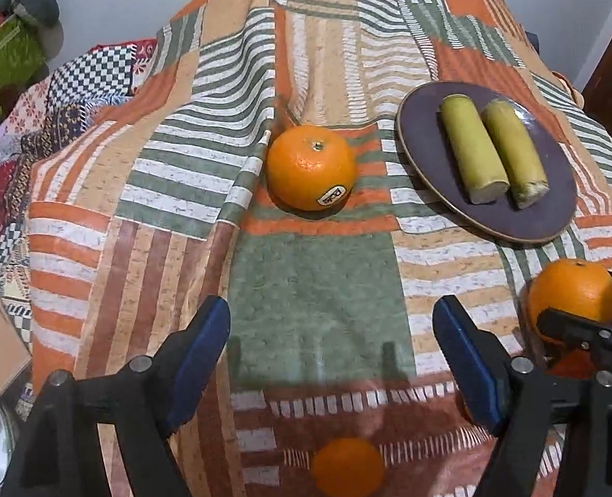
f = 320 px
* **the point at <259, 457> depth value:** 14.1 cm.
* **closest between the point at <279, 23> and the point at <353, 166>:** The point at <353, 166>.
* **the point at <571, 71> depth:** 132.0 cm.
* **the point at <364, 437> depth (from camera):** 14.5 cm.
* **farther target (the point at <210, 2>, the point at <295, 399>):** The point at <210, 2>.
